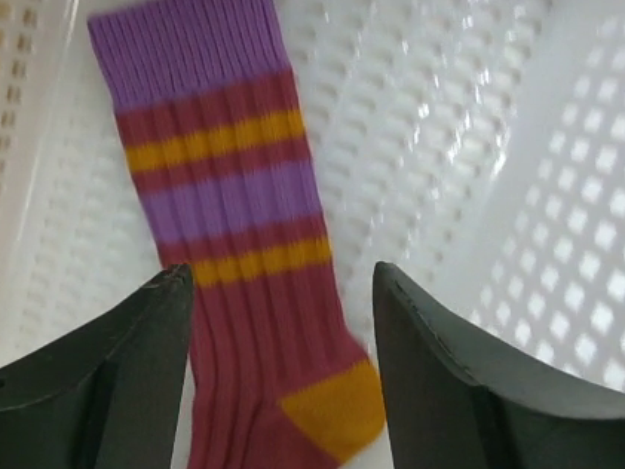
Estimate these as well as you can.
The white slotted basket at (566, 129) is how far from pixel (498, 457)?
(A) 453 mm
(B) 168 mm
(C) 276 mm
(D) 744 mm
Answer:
(B) 168 mm
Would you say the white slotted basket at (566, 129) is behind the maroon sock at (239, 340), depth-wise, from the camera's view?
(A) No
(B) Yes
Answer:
(A) No
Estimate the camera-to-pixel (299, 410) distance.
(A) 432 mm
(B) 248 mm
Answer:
(B) 248 mm
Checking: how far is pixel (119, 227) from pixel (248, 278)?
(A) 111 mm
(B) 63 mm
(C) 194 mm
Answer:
(B) 63 mm
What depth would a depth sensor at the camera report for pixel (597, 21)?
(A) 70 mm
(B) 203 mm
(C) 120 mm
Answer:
(B) 203 mm
